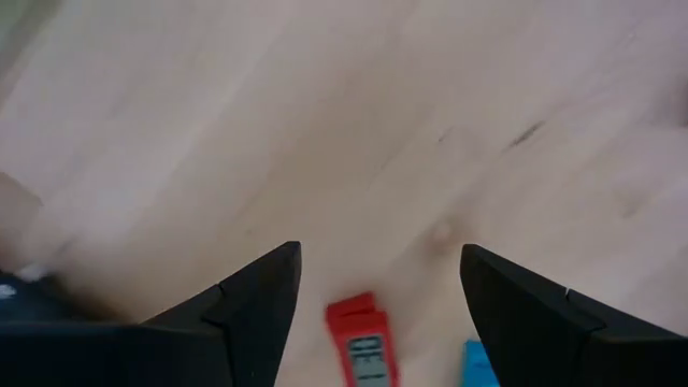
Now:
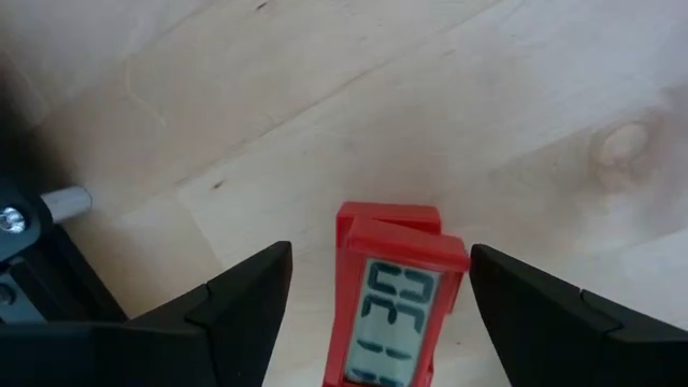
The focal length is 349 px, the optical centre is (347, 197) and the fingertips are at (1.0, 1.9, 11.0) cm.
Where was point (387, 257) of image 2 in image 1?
[354, 334]
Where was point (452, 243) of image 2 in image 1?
[381, 315]
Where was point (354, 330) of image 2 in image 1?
[353, 375]
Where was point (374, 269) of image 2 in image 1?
[350, 342]
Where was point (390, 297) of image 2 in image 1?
[362, 351]
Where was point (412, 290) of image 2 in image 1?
[371, 345]
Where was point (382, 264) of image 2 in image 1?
[353, 339]
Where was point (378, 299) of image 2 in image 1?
[357, 354]
